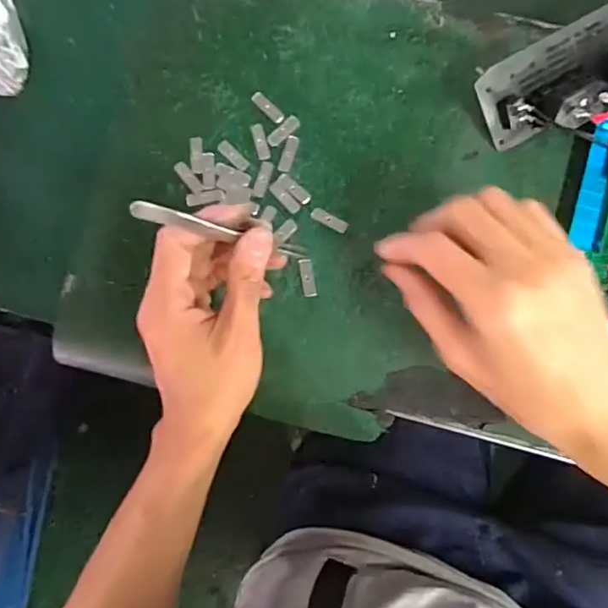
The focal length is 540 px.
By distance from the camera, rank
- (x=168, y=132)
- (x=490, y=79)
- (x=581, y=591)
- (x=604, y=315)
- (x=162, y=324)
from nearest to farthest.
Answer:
(x=604, y=315)
(x=162, y=324)
(x=490, y=79)
(x=168, y=132)
(x=581, y=591)

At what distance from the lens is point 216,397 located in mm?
305

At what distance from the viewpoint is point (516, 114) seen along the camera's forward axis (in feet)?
1.097

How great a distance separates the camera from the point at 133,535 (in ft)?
1.069

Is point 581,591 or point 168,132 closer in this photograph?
point 168,132

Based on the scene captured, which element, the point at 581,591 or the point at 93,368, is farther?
the point at 581,591

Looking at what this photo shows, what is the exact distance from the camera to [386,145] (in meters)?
0.363

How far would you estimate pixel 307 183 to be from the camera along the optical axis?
14.47 inches

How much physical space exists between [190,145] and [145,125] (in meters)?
0.037

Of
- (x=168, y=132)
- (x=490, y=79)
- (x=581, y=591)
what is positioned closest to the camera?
(x=490, y=79)

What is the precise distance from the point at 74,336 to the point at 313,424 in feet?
0.576

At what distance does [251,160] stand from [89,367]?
7.33 inches

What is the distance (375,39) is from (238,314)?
0.221 metres

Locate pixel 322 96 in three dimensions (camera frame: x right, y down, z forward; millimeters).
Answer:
(13, -146, 369)

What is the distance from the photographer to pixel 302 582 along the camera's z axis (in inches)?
17.69

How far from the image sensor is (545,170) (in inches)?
14.06

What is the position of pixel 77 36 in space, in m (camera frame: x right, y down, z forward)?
(-0.165, -0.196, 0.385)

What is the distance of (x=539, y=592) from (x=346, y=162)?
0.404m

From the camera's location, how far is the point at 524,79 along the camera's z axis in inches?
13.29

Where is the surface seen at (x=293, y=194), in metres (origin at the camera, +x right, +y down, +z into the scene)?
(-0.007, -0.077, 0.368)

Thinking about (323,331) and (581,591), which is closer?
(323,331)

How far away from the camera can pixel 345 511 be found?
1.666 feet

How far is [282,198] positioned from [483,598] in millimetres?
348
